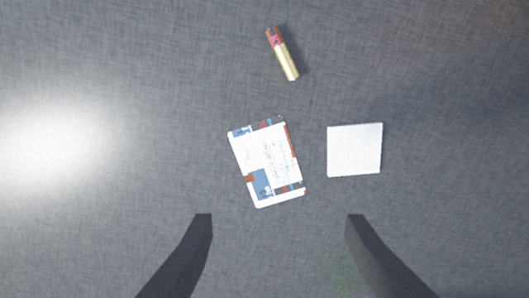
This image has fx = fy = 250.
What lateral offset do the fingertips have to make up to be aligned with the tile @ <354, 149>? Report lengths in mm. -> From here, 77 mm right.
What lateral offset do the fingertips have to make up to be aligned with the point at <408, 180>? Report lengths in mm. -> From here, 139 mm right.
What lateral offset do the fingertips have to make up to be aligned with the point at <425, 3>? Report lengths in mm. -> From here, 123 mm right.
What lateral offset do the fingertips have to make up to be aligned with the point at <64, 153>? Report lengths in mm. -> From here, 198 mm left.
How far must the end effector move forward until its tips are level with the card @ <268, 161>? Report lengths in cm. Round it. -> The card @ <268, 161>: 10 cm.
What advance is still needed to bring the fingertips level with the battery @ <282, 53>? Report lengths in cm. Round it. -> Approx. 10 cm.
